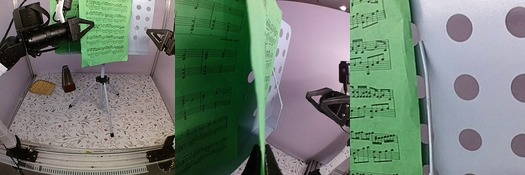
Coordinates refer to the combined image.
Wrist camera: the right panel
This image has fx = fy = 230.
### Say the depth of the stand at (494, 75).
about 16.1 cm

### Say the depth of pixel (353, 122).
about 19.2 cm

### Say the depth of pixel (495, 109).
about 16.4 cm

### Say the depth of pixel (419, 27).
about 17.7 cm

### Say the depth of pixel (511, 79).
about 15.5 cm

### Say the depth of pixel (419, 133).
about 19.5 cm

